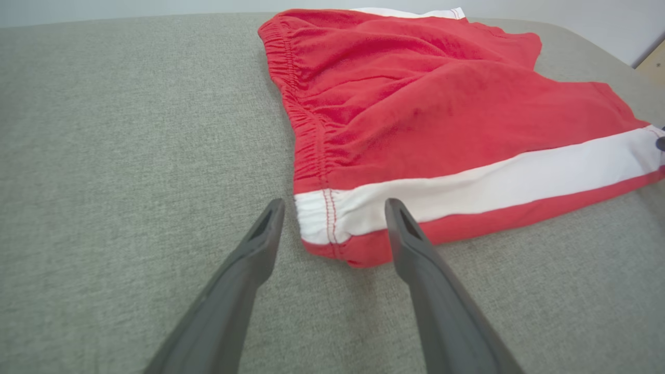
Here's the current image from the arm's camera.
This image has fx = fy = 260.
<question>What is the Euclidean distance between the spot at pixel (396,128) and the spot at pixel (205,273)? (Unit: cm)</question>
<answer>11.9 cm</answer>
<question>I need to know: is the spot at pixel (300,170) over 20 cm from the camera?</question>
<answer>no</answer>
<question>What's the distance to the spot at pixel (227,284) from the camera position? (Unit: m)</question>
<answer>0.067 m</answer>
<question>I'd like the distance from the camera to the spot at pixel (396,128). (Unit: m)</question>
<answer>0.145 m</answer>
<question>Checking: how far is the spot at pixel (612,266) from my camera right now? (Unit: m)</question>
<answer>0.143 m</answer>
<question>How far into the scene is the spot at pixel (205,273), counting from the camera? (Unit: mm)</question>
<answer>105 mm</answer>
